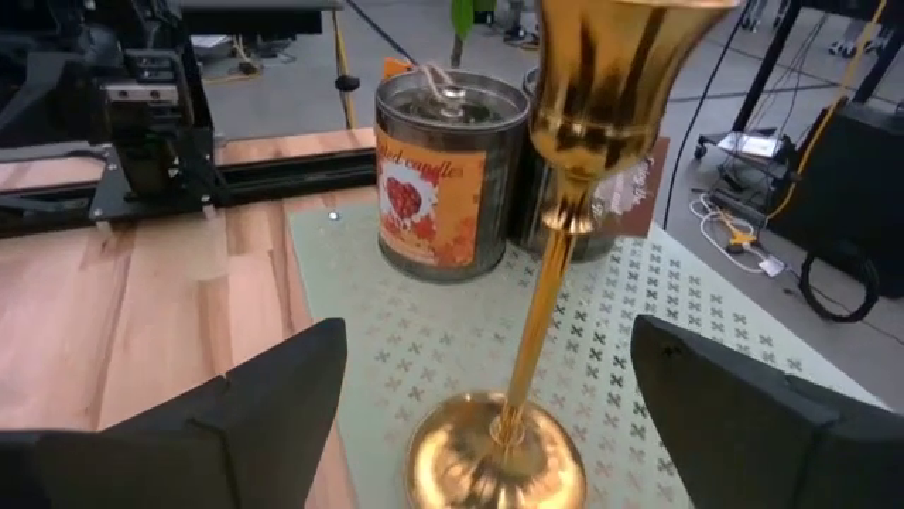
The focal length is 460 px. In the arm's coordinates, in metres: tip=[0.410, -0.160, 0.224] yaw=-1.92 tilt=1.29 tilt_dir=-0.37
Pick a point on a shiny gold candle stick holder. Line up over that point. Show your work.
Shiny gold candle stick holder: at (495, 458)
Going straight down, the gripper lands at: (493, 336)
Error right in the image ≈ 0.010 m
Error up in the image ≈ 0.010 m (measured in the arm's xy plane; from this camera angle, the point appears below the landing spot)
Image right, in the arm's axes = (cos(yaw), sin(yaw)) = (cos(-1.92), sin(-1.92)) = (-0.342, -0.940)
Image up, in the arm's axes = (-sin(yaw), cos(yaw)) = (0.940, -0.342)
Move = error right × image right + error up × image up = 0.010 × (-0.342, -0.940) + 0.010 × (0.940, -0.342) = (0.006, -0.013) m
Target = tip + move = (0.410, -0.160) + (0.006, -0.013) = (0.416, -0.173) m
Length of the move = √(0.006² + (-0.013)²) = 0.014 m
Lined up before moving (within 0.02 m)? 0.014 < 0.02, so yes
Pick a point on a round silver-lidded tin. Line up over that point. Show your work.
Round silver-lidded tin: at (449, 135)
Going straight down, the gripper lands at: (493, 336)
Error right in the image ≈ -0.010 m
Error up in the image ≈ 0.116 m
Image right, in the arm's axes = (cos(yaw), sin(yaw)) = (cos(-1.92), sin(-1.92)) = (-0.342, -0.940)
Image up, in the arm's axes = (-sin(yaw), cos(yaw)) = (0.940, -0.342)
Move = error right × image right + error up × image up = -0.010 × (-0.342, -0.940) + 0.116 × (0.940, -0.342) = (0.112, -0.030) m
Target = tip + move = (0.410, -0.160) + (0.112, -0.030) = (0.522, -0.190) m
Length of the move = √(0.112² + (-0.030)²) = 0.116 m
Lined up before moving (within 0.02 m)? 0.116 ≥ 0.02, so no
